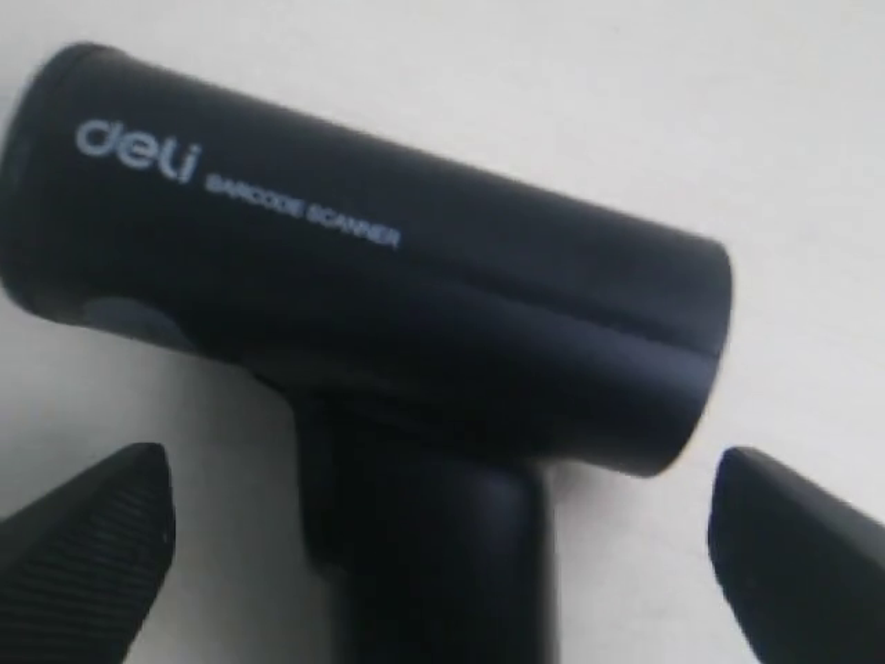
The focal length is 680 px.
Query: How far do the arm's fingertips sit from the barcode scanner located at [374, 305]?
1. 0.041 m
2. 0.028 m
Result: 1
